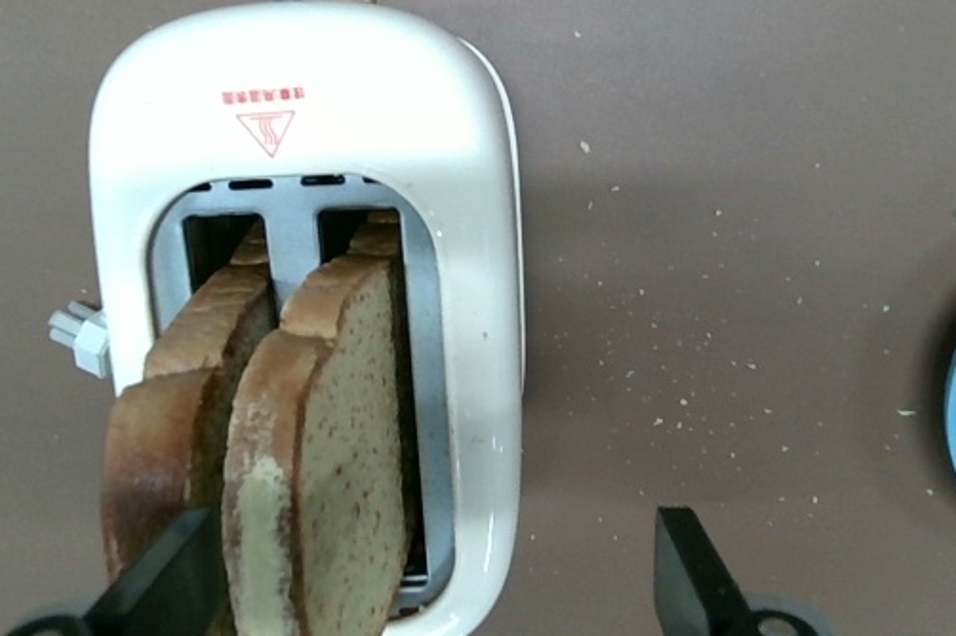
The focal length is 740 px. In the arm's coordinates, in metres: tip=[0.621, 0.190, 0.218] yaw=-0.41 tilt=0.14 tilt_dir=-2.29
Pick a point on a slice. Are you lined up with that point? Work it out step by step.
Slice: pixel (313, 494)
Where the gripper would land: (462, 398)
Error right in the image ≈ -0.029 m
Error up in the image ≈ 0.006 m, ignoring height (the point only appears below the landing spot because of the viewpoint)
Image right, in the arm's axes = (cos(yaw), sin(yaw)) = (cos(-0.41), sin(-0.41)) = (0.917, -0.399)
Image up, in the arm's axes = (-sin(yaw), cos(yaw)) = (0.399, 0.917)
Move = error right × image right + error up × image up = -0.029 × (0.917, -0.399) + 0.006 × (0.399, 0.917) = (-0.024, 0.017) m
Goal = tip + move = (0.621, 0.190) + (-0.024, 0.017) = (0.597, 0.207) m
Length of the move = √((-0.024)² + 0.017²) = 0.029 m
Lined up (within 0.02 m)? 0.029 ≥ 0.02, so no
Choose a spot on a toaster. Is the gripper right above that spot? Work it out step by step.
Toaster: pixel (296, 117)
Where the gripper would land: (462, 398)
Error right in the image ≈ -0.045 m
Error up in the image ≈ 0.087 m
Image right, in the arm's axes = (cos(yaw), sin(yaw)) = (cos(-0.41), sin(-0.41)) = (0.917, -0.399)
Image up, in the arm's axes = (-sin(yaw), cos(yaw)) = (0.399, 0.917)
Move = error right × image right + error up × image up = -0.045 × (0.917, -0.399) + 0.087 × (0.399, 0.917) = (-0.007, 0.098) m
Goal = tip + move = (0.621, 0.190) + (-0.007, 0.098) = (0.614, 0.288) m
Length of the move = √((-0.007)² + 0.098²) = 0.098 m
Lined up (within 0.02 m)? 0.098 ≥ 0.02, so no
